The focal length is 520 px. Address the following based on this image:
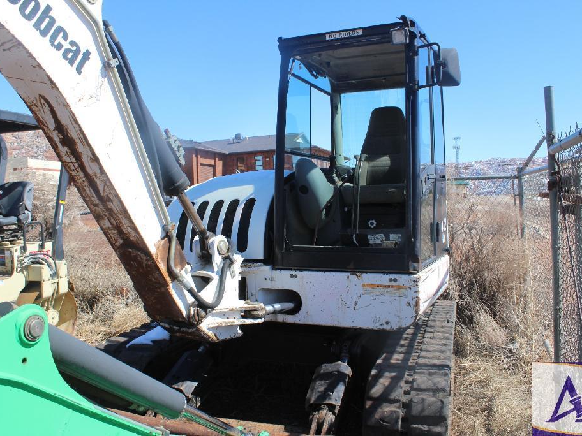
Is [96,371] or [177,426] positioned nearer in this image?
[96,371]

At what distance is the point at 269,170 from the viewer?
4762mm

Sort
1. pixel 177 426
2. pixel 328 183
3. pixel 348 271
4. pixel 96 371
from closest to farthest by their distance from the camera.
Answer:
pixel 96 371 < pixel 177 426 < pixel 348 271 < pixel 328 183

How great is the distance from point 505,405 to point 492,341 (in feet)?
5.65

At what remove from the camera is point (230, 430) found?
2.65m

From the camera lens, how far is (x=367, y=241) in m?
4.10

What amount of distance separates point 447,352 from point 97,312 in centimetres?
522

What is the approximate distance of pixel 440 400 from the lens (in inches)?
122

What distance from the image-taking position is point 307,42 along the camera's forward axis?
12.7 feet

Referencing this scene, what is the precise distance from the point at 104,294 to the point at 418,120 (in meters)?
5.88

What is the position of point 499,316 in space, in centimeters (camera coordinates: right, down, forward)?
(264, 125, 666)

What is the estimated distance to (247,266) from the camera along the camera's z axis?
3916 mm

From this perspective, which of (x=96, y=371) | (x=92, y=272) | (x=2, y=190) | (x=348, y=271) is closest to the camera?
(x=96, y=371)

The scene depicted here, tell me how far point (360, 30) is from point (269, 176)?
4.57 ft

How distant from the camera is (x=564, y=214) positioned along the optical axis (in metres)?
3.42

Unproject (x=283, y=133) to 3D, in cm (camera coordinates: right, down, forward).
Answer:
(-6, -66, 409)

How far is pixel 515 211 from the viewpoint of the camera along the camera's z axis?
7891 millimetres

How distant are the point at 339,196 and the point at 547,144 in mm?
1570

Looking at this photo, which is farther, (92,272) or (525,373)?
(92,272)

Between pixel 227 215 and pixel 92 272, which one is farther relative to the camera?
pixel 92 272

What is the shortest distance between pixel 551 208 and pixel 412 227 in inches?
36.7

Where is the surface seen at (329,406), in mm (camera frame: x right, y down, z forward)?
(243, 1187, 3294)

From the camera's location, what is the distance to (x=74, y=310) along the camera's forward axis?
654 cm
